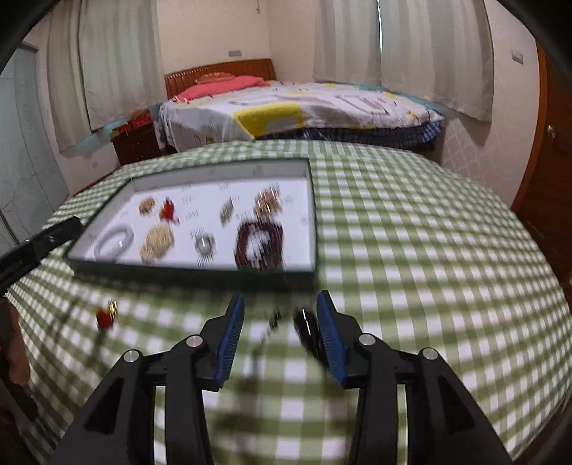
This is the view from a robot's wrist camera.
Camera-to-red charm located at <105, 316> range in m? Format: JSON
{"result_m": 0.157}
Please report the distance between the lens and the spot at <440, 301>. (Unit: m) Format: JSON
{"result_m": 0.155}
Which is further into the scene, the spot at <316, 87> or the spot at <164, 233>? Format: JSON
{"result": "spot at <316, 87>"}
Which one is closer to the lens, the spot at <181, 240> or the spot at <308, 331>, in this image? Format: JSON
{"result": "spot at <308, 331>"}
Length of the straight line joining the red charm located at <105, 316> and the spot at <164, 233> in m? Format: JSON
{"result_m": 0.117}
Which object, the spot at <267, 144> or the spot at <171, 243>, has more distance to the camera? Format: JSON
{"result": "spot at <267, 144>"}
